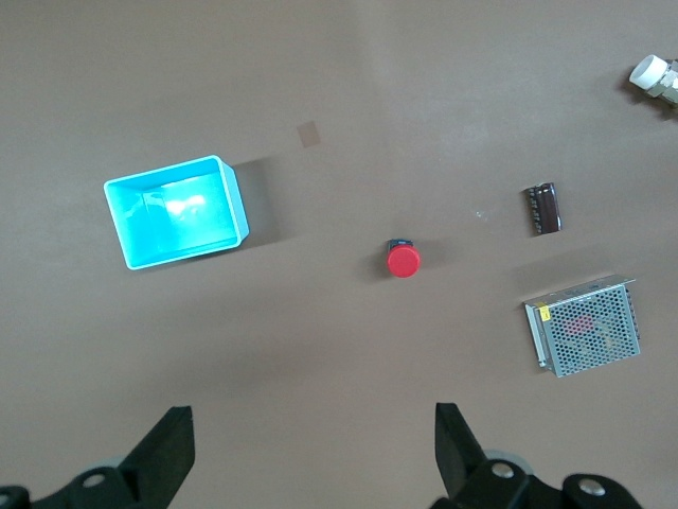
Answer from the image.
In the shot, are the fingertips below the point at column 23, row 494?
No

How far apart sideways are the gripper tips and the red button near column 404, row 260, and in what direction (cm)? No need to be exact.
Right: 8 cm

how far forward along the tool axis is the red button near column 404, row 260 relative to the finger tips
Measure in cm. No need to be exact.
Approx. 31 cm

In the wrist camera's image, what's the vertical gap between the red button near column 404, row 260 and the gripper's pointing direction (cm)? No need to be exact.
Up: 3 cm

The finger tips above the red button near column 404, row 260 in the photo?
No

